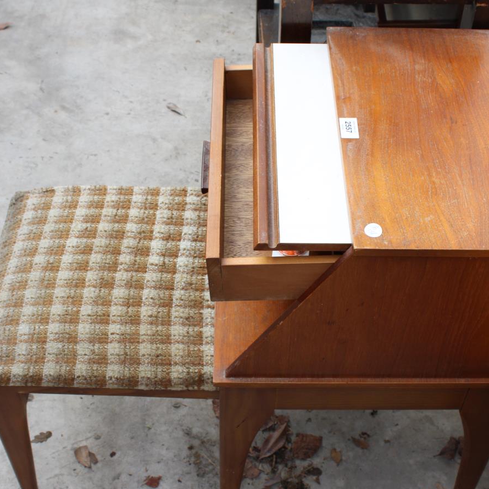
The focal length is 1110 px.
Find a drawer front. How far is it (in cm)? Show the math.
Pixel: (238, 204)
Edge pixels: (217, 59), (260, 298)
Apparent size = sqrt((260 - 217)^2 + (298 - 59)^2) = 243 px
True size ≈ 37.6 cm
Depth = focal length * true size / apparent size = 1110 * 37.6 / 243 = 171.8 cm
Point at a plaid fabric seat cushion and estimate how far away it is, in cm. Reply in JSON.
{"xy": [97, 292], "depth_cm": 194.6}
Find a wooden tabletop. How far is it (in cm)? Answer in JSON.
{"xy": [451, 146], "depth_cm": 166.8}
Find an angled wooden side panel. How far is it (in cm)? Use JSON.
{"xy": [420, 318], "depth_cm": 163.9}
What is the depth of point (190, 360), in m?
1.87
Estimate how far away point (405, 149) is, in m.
1.66
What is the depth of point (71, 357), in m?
1.87
